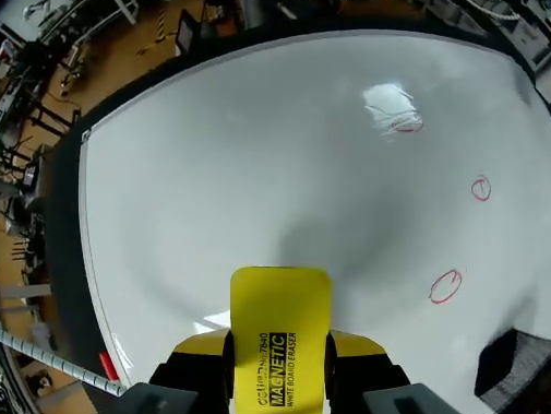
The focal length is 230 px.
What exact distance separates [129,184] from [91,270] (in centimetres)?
11.2

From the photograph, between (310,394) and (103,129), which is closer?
(310,394)

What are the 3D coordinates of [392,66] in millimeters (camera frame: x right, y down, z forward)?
(136, -173, 212)

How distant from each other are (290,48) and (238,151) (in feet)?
0.493

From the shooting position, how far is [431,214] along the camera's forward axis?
174mm

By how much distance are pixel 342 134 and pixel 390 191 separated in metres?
0.066

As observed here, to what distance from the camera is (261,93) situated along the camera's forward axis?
215 millimetres

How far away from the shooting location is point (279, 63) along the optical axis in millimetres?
222

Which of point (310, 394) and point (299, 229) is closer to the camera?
point (310, 394)

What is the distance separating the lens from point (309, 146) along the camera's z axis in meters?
0.197

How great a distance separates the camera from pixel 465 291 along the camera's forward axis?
0.155 meters

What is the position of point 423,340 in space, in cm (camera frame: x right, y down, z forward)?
(13.6, 11.7, 15.1)

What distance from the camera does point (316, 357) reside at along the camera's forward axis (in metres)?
0.085

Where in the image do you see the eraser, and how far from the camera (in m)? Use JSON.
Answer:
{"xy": [279, 339], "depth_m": 0.089}

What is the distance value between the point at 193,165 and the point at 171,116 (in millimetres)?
74

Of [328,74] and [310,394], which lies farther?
[328,74]

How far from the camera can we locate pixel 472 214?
6.66 inches

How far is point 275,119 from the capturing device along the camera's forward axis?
8.12 inches
